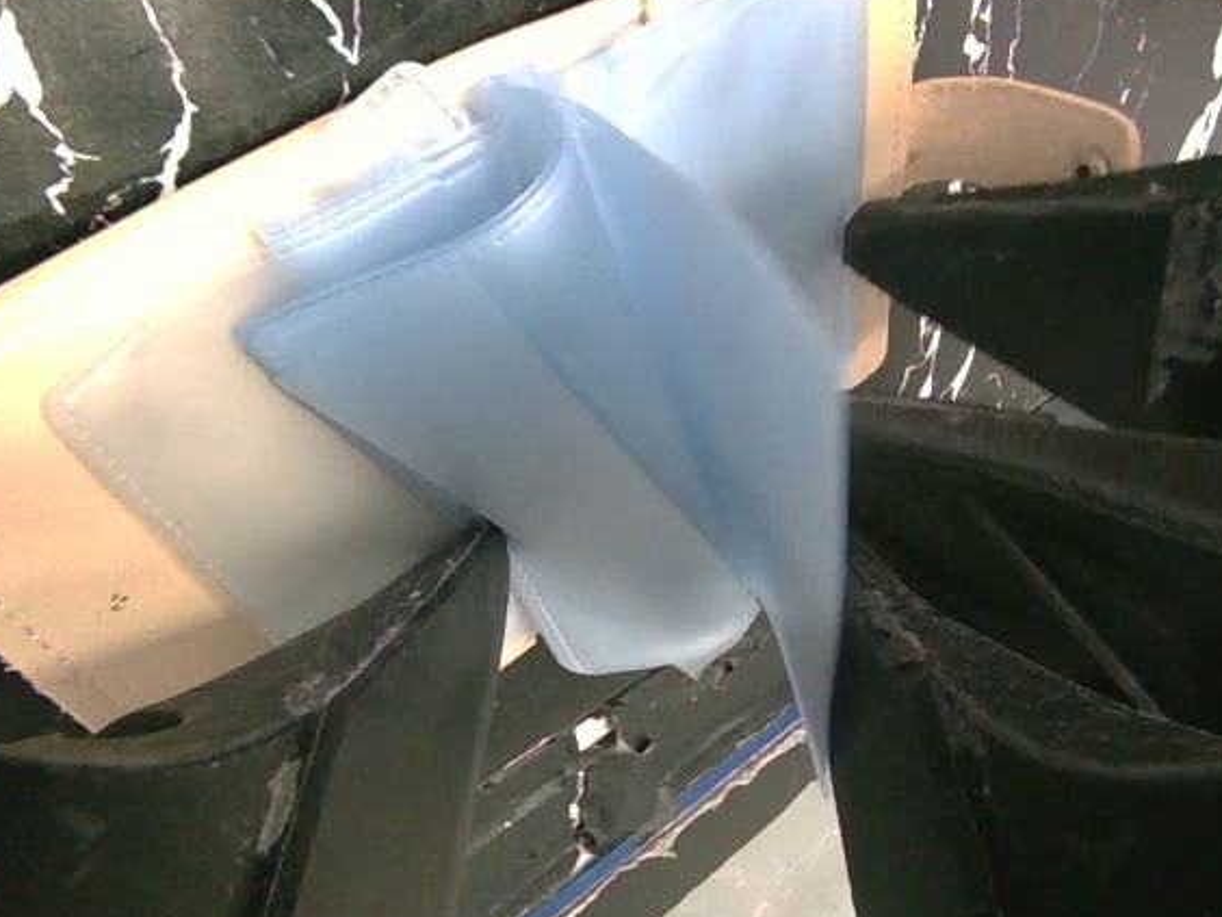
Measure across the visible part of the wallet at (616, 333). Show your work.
True span ≈ 18.5 cm
Endpoints: (12, 664), (1055, 93)
Span in pixels = √((1055 - 12)² + (664 - 93)²) = 1189 px
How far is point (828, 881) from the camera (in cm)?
42.8
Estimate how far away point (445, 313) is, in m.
0.121
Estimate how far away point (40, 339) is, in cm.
9.4
